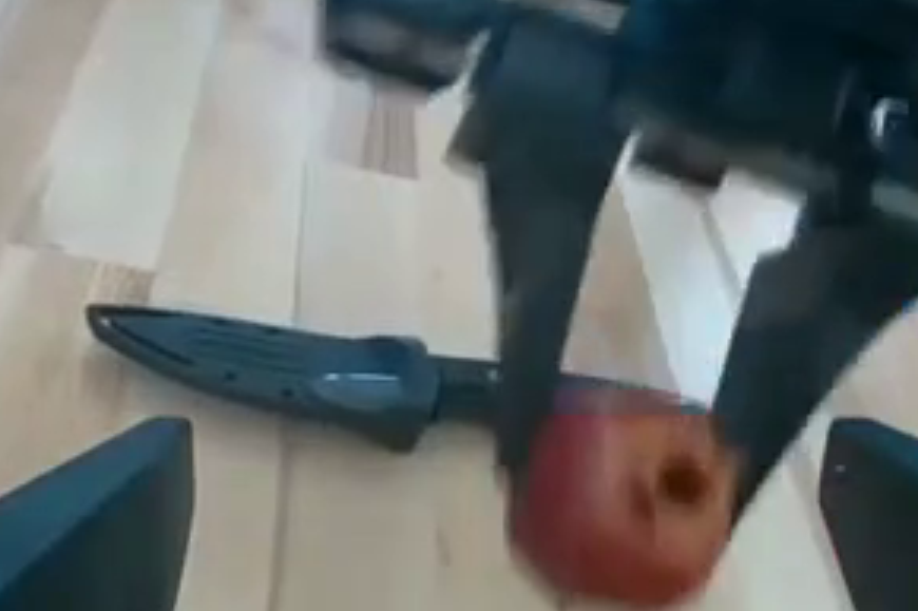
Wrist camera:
I'm wondering whether the red fruit is less wide than 6 centimeters.
A. Yes
B. No
A
Estimate the camera's range to the black-handled knife.
A. 91.3 centimeters
B. 28.8 centimeters
C. 16.1 centimeters
D. 51.3 centimeters
B
